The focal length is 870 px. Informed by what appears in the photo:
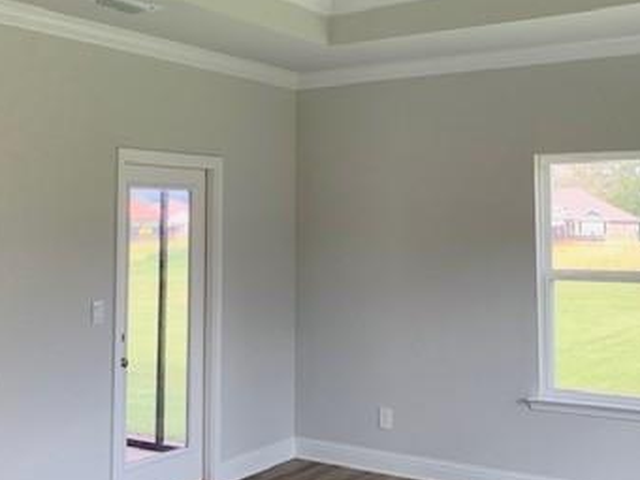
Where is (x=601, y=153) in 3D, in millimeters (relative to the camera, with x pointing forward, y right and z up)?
(5104, 1653, 511)

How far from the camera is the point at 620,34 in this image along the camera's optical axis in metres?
4.87

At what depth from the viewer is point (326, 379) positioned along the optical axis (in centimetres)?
614

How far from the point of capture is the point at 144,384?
5182 millimetres

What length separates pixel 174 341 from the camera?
5389 millimetres

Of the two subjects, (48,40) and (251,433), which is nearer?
(48,40)

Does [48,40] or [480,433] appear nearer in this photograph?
[48,40]

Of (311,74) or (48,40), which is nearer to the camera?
(48,40)

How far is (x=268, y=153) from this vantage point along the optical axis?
600 cm

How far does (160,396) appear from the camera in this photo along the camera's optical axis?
5304 millimetres

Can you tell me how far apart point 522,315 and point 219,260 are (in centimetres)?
191

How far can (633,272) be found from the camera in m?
5.09

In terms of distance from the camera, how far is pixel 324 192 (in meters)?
6.14

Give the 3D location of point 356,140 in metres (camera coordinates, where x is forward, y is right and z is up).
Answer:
(5.99, 0.25, 0.69)

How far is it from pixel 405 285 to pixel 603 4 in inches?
89.0

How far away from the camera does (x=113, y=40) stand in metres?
4.79

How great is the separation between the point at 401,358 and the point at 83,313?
7.05 ft

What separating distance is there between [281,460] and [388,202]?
1.92 metres

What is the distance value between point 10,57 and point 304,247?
8.56 feet

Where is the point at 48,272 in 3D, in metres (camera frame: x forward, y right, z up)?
(4.50, -1.39, -0.16)

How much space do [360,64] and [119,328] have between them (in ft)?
7.70
